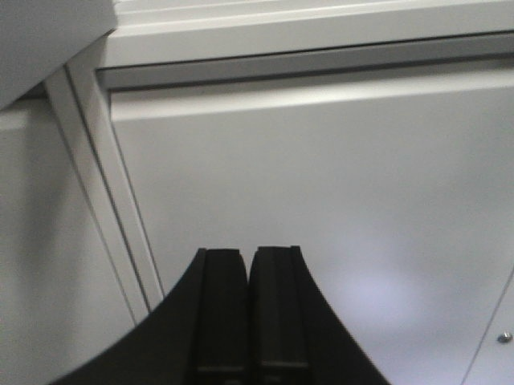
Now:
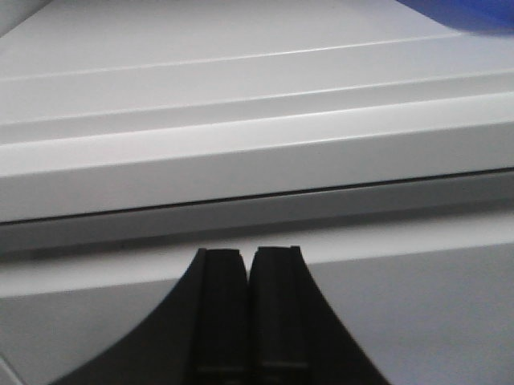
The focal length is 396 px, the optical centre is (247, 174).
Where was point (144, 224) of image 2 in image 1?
[216, 70]
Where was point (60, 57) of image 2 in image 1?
out of view
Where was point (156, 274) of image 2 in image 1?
[220, 106]
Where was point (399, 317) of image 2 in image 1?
[364, 146]
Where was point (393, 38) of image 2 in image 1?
out of view
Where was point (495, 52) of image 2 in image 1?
out of view
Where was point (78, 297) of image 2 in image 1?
[175, 120]
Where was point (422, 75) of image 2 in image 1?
out of view
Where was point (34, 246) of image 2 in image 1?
[156, 82]
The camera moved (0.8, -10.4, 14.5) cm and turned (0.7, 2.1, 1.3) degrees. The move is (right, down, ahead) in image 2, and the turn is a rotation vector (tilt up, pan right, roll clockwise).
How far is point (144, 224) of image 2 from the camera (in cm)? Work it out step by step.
In image 1: (216, 70)
Lens distortion: small
Without the rotation = (216, 70) rotated by (-0.7, -2.1, -1.3) degrees = (199, 76)
Shift in y = 76 - 224 = -148 px
Pixels from centre = 76 - 174 = -98 px
Depth = (focal length * move down - pixels from centre * move ahead) / shift = (396 * (-10.4) - (-98) * 14.5) / (-148) = (-4118.4 - (-1421)) / (-148) = -2697.4 / (-148) = 18.2 cm
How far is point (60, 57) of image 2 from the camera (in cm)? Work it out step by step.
In image 1: out of view, so can't triangulate
Depth ≈ 25.2 cm
